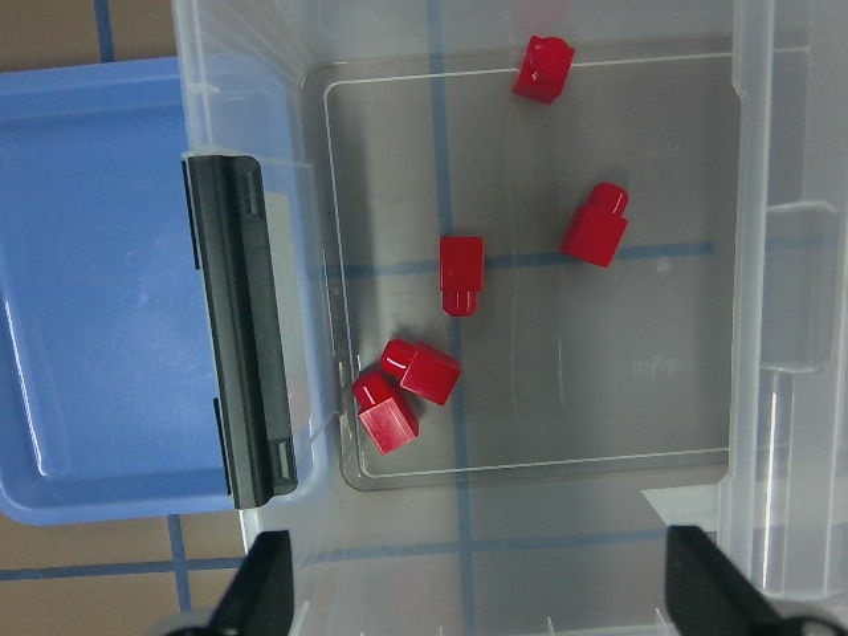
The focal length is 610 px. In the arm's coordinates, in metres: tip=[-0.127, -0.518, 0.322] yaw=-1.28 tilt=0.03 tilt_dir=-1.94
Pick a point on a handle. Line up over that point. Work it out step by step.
Handle: pixel (221, 184)
Where the gripper would land: (438, 342)
Gap right in the image ≈ -0.104 m
Gap up in the image ≈ 0.105 m
Image right, in the arm's axes = (cos(yaw), sin(yaw)) = (cos(-1.28), sin(-1.28)) = (0.287, -0.958)
Image up, in the arm's axes = (-sin(yaw), cos(yaw)) = (0.958, 0.287)
Move = gap right * image right + gap up * image up = -0.104 * (0.287, -0.958) + 0.105 * (0.958, 0.287) = (0.071, 0.130) m
Goal = tip + move = (-0.127, -0.518) + (0.071, 0.130) = (-0.056, -0.388) m
Distance to move = sqrt(0.071^2 + 0.130^2) = 0.148 m
Lined up already (within 0.02 m)? 0.148 >= 0.02, so no
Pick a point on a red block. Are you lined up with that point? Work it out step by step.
Red block: pixel (428, 371)
Where the gripper would land: (438, 342)
Gap right in the image ≈ -0.009 m
Gap up in the image ≈ -0.015 m
Image right, in the arm's axes = (cos(yaw), sin(yaw)) = (cos(-1.28), sin(-1.28)) = (0.287, -0.958)
Image up, in the arm's axes = (-sin(yaw), cos(yaw)) = (0.958, 0.287)
Move = gap right * image right + gap up * image up = -0.009 * (0.287, -0.958) + (-0.015) * (0.958, 0.287) = (-0.017, 0.004) m
Goal = tip + move = (-0.127, -0.518) + (-0.017, 0.004) = (-0.144, -0.514) m
Distance to move = sqrt((-0.017)^2 + 0.004^2) = 0.017 m
Lined up (within 0.02 m)? 0.017 < 0.02, so yes
